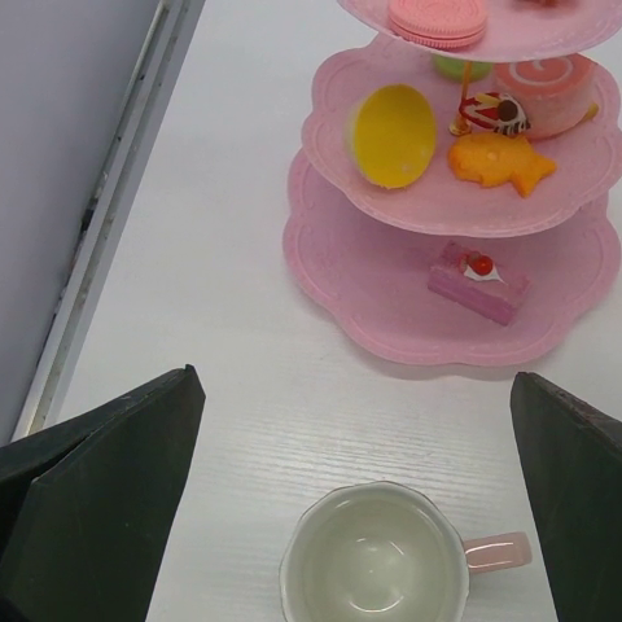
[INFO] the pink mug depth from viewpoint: 29 centimetres.
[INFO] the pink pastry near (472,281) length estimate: 7 centimetres.
